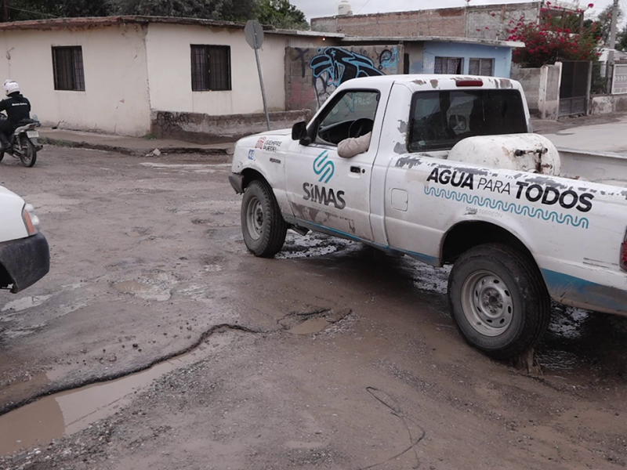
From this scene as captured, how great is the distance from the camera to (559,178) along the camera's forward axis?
4.11 metres

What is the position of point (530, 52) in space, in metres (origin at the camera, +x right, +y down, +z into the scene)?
(8.75, -7.35, 26.64)

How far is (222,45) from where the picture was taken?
19.2 m

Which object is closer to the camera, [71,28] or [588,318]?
[588,318]

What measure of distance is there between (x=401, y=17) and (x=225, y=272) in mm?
29983

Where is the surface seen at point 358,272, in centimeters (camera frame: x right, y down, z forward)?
(45, 38, 661)

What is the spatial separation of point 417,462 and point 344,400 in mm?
745

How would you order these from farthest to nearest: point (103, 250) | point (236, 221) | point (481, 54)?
point (481, 54)
point (236, 221)
point (103, 250)

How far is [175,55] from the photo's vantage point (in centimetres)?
1786

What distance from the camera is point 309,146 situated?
20.4ft

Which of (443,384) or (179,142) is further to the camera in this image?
(179,142)

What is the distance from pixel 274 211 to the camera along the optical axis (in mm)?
6816

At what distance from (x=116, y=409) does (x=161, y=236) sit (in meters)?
4.16

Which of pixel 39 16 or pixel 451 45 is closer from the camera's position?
pixel 451 45

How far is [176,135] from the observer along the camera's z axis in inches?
666

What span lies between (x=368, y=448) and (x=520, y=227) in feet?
5.71

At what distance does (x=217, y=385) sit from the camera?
13.8 feet

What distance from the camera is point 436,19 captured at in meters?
32.6

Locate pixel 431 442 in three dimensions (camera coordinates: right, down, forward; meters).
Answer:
(0.63, 1.12, 3.55)

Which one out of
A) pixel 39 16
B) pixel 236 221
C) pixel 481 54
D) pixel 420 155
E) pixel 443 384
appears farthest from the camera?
pixel 39 16

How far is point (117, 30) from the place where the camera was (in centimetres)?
1766

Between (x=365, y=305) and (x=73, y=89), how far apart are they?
1636 cm

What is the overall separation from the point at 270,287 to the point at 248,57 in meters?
15.2
